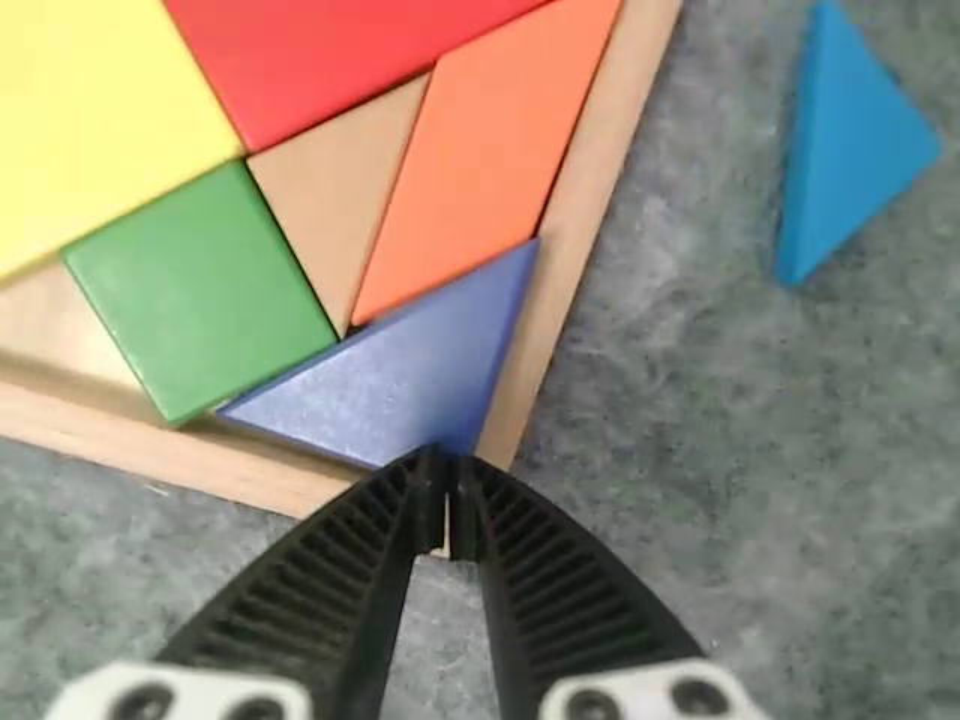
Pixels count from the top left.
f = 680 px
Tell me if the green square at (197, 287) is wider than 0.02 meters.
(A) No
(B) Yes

(B)

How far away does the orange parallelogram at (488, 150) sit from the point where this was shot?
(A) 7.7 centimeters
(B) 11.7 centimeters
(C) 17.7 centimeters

(B)

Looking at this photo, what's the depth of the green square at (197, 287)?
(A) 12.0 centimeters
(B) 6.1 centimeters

(A)

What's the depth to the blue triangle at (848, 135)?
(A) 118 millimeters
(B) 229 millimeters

(A)

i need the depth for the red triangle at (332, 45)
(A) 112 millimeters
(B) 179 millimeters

(A)

